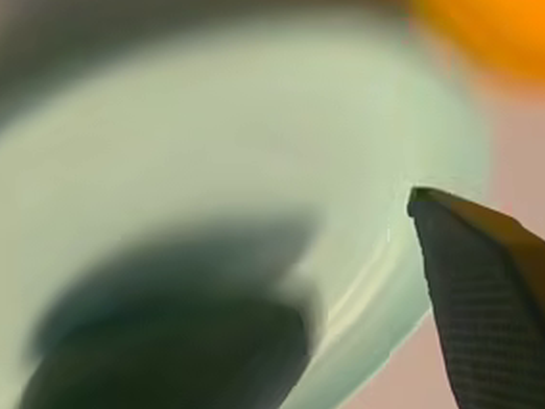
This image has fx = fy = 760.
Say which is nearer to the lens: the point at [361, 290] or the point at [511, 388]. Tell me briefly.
The point at [511, 388], by the look of it.
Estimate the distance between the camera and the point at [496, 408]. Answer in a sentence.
It's roughly 11 cm from the lens.
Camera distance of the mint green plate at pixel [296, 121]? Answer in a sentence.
The camera is 19 cm from the mint green plate at pixel [296, 121].
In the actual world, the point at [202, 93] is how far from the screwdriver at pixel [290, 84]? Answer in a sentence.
I don't see a screwdriver.
